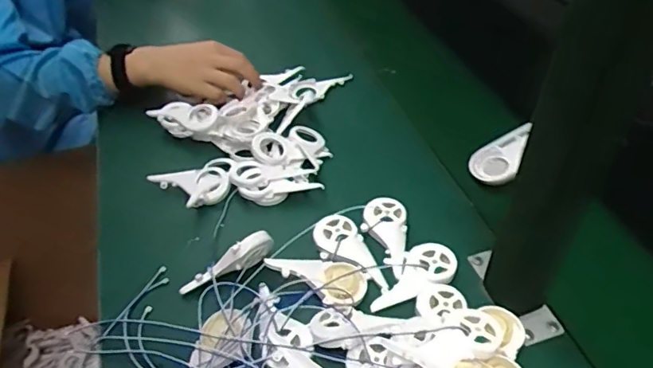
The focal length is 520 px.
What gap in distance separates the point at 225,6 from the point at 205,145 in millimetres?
507

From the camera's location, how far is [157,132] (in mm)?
688

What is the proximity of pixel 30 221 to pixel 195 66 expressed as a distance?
482mm

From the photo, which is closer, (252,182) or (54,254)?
(252,182)

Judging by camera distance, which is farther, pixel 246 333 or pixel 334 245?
pixel 334 245

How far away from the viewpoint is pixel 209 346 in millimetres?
425

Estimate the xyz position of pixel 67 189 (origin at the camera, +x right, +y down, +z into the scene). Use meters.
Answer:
(-0.442, 0.009, 0.889)

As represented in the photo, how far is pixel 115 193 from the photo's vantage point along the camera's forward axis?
70.4 cm

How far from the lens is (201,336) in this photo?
42.8cm

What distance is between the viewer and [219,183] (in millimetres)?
585

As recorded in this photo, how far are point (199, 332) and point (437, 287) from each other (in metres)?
0.21

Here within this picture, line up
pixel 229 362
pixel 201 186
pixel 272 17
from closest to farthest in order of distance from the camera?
pixel 229 362, pixel 201 186, pixel 272 17

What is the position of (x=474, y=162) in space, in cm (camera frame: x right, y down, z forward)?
(17.5, -2.6, 61.6)

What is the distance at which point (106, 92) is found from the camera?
0.70 m

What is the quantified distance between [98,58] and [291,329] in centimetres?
49.2

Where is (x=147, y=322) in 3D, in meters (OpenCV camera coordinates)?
(-0.158, 0.123, 0.460)

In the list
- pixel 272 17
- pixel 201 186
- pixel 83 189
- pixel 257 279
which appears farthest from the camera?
pixel 272 17

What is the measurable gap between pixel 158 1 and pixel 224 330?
759 mm

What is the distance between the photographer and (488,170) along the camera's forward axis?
609mm

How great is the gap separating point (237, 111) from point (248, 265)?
9.46 inches

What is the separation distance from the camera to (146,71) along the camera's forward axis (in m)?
0.68

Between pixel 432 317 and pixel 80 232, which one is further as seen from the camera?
pixel 80 232

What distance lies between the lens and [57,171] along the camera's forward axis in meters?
0.85
